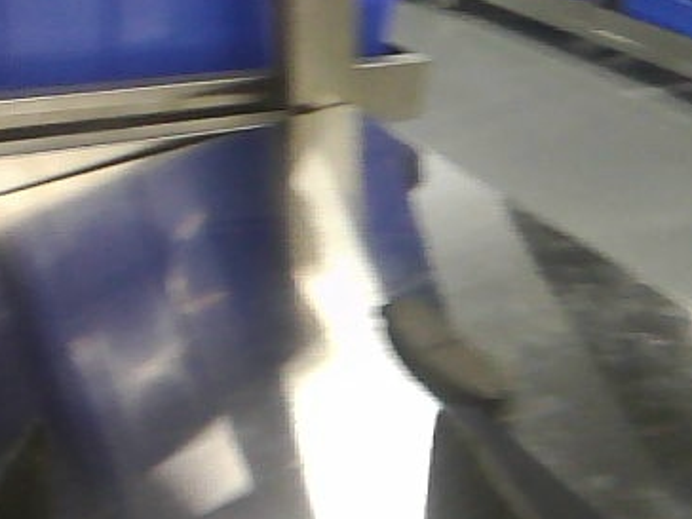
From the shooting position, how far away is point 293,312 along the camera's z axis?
57.6cm

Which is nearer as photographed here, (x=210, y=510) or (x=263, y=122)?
(x=210, y=510)

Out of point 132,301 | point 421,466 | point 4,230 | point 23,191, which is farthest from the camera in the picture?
point 23,191

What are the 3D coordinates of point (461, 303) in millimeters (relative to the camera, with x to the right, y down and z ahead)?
(70, 27, 589)

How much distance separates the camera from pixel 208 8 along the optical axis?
84.0 centimetres

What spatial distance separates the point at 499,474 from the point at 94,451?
15.77 inches

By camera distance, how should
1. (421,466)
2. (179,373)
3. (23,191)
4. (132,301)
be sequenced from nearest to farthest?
(421,466)
(179,373)
(132,301)
(23,191)

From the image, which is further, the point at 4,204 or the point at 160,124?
the point at 160,124

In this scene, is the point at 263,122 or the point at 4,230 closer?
the point at 4,230

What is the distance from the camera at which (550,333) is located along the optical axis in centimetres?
56.5

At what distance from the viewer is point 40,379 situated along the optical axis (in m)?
0.512

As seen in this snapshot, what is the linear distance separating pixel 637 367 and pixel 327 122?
37.8 cm

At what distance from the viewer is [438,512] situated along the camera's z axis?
0.376ft

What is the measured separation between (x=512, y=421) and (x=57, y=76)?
496mm

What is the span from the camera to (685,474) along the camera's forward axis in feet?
1.562

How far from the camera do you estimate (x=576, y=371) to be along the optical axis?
53.7cm

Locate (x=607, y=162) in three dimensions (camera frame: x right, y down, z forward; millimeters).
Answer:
(644, -243, 2427)

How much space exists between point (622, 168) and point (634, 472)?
202.0cm

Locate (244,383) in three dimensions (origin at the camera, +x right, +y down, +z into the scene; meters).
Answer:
(-0.056, 0.069, 0.519)

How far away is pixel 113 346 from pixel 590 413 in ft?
0.869

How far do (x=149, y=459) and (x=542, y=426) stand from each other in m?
0.202

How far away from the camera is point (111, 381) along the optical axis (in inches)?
20.26

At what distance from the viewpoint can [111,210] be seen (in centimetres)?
68.0
